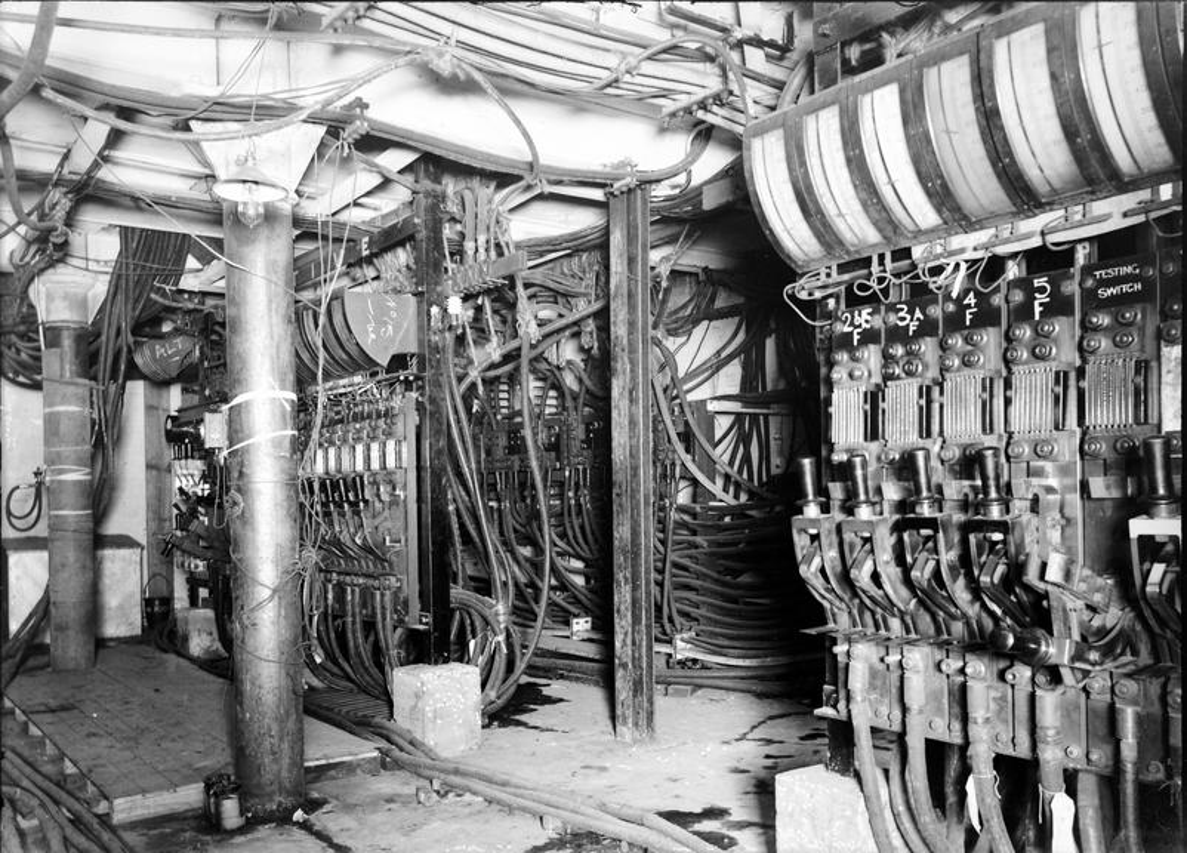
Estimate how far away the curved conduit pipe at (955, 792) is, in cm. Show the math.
Edges: (952, 745), (959, 852)
Actual span ≈ 32.1 cm
Apparent span = √((959 - 952)² + (852 - 745)²) = 107 px
Focal length ≈ 940 px
Depth = focal length · actual span / apparent span = 940 · 32.1 / 107 = 282.0 cm
